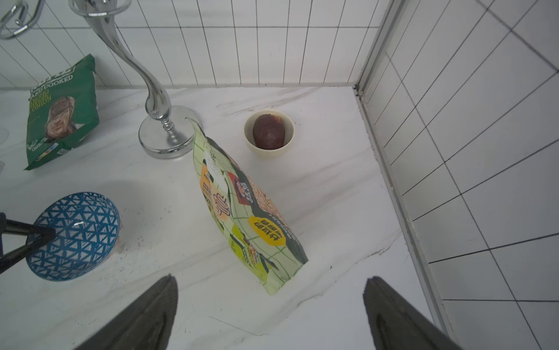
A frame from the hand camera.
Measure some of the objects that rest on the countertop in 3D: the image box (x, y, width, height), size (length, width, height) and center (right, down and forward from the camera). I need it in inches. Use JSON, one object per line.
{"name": "cream bowl", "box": [244, 109, 51, 50], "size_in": [4.3, 3.9, 2.6], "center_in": [-1.0, -2.9, 17.6]}

